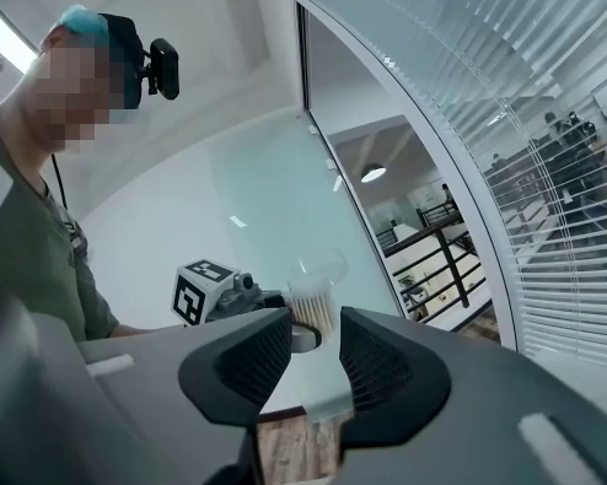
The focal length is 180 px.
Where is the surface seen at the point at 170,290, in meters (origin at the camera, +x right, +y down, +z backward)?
(-1.041, 0.393, -1.297)

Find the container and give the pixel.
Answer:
(311,305)

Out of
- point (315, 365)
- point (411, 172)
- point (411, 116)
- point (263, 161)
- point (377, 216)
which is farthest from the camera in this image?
point (377, 216)

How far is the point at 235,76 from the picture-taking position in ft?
4.72

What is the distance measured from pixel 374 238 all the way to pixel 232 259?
3.277 feet

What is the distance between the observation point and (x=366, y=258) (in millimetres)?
1226

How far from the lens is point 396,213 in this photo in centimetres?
559.0

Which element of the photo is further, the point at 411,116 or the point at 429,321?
the point at 429,321

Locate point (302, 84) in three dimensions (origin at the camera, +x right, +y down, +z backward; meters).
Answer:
(-0.026, -1.161, -1.079)

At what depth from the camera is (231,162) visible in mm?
1339

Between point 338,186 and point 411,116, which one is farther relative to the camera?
point 338,186

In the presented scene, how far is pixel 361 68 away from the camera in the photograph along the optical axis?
4.867ft

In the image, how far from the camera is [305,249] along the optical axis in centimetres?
125.1

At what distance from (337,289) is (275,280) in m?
0.41

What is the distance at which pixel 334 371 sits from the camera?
1.17m

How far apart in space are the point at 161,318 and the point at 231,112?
186.2 centimetres

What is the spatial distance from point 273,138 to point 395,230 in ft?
18.54

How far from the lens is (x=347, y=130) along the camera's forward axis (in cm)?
152.8
